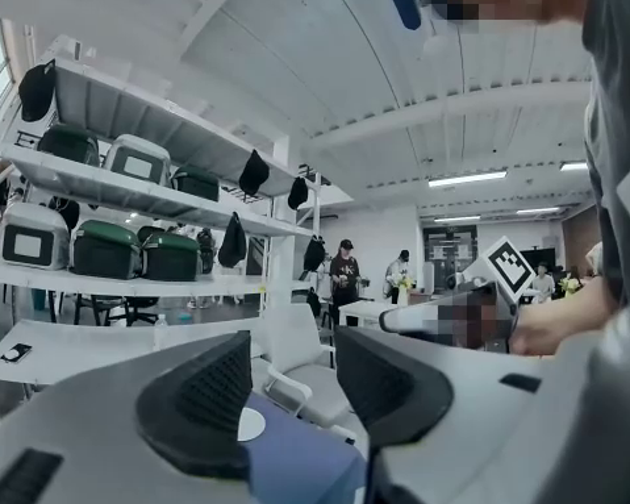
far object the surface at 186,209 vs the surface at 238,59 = the surface at 238,59
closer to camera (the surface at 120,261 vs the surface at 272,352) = the surface at 120,261
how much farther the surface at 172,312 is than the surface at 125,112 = 71.9 in
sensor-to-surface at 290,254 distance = 82.0 in
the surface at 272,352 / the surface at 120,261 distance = 36.0 in
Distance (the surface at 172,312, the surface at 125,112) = 105.5 in
